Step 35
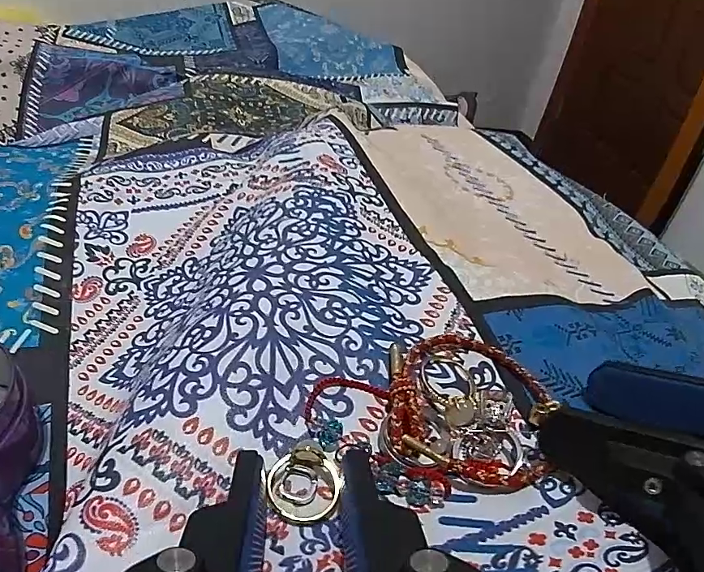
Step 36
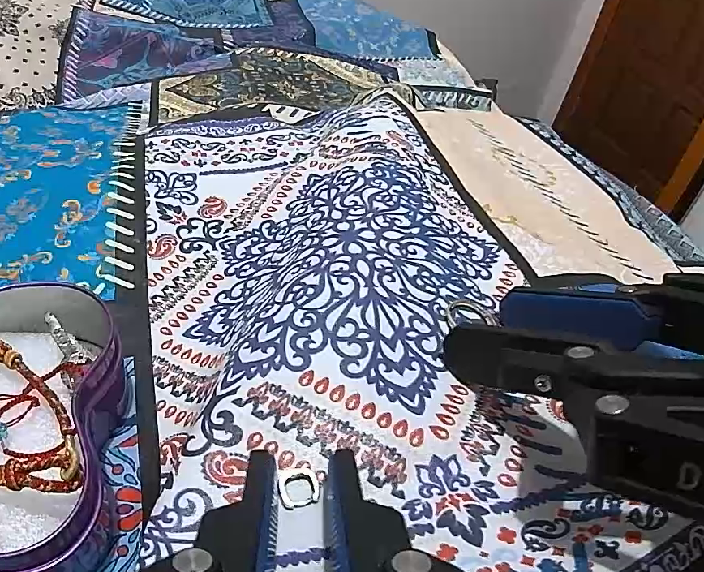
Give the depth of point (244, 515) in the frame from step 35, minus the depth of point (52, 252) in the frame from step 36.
-0.110 metres
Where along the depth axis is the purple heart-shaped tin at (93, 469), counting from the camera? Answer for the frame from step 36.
0.110 metres
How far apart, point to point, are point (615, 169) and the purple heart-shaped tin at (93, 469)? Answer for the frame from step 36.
2.101 metres
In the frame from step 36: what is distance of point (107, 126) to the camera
0.326 metres
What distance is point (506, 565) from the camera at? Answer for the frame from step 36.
0.101 metres
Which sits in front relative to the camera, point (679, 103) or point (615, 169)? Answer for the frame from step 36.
point (679, 103)
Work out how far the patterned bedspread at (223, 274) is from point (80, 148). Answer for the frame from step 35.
0.258 metres
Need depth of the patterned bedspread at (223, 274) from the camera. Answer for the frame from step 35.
0.185 metres
